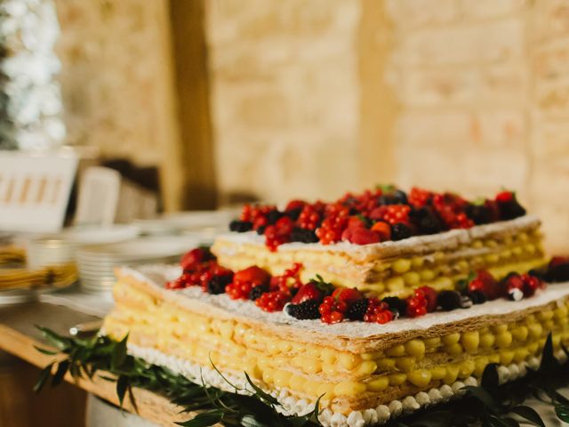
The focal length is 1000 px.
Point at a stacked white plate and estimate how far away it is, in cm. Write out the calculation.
Location: (124, 256)
Edges: (78, 271), (193, 238)
Size in pixels = sqrt((193 - 78)**2 + (271 - 238)**2) = 120 px
True size ~ 21.8 cm
Distance from the camera = focal length * true size / size in pixels = 1000 * 21.8 / 120 = 181.7 cm
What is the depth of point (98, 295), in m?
1.831
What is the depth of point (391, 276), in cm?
126.1
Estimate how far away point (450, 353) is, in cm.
117.8
